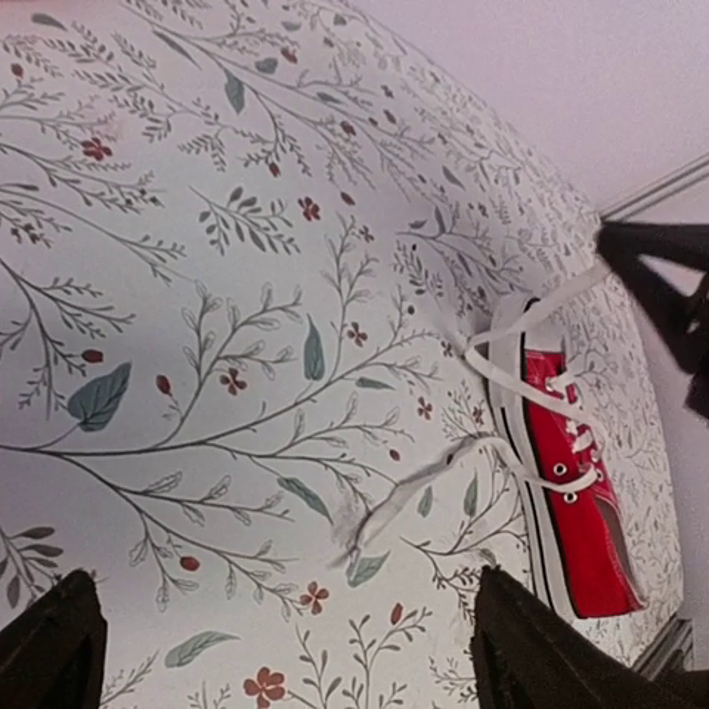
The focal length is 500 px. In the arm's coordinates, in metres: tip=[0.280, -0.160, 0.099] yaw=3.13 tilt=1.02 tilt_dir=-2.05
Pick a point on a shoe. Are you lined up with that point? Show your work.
Shoe: pixel (581, 564)
Going straight down, the gripper lands at: (133, 578)
Gap right in the image: about 0.282 m
Gap up in the image: about -0.012 m (measured parallel to the ground, though from here the point appears above the landing spot)
Image right, in the arm's axes = (cos(yaw), sin(yaw)) = (cos(3.13), sin(3.13)) = (-1.000, 0.012)
Image up, in the arm's axes = (-sin(yaw), cos(yaw)) = (-0.012, -1.000)
Move = gap right * image right + gap up * image up = 0.282 * (-1.000, 0.012) + (-0.012) * (-0.012, -1.000) = (-0.282, 0.015) m
Target = tip + move = (0.280, -0.160) + (-0.282, 0.015) = (-0.002, -0.145) m
Distance to move = sqrt((-0.282)^2 + 0.015^2) = 0.282 m
Lined up (within 0.02 m)? 0.282 >= 0.02, so no
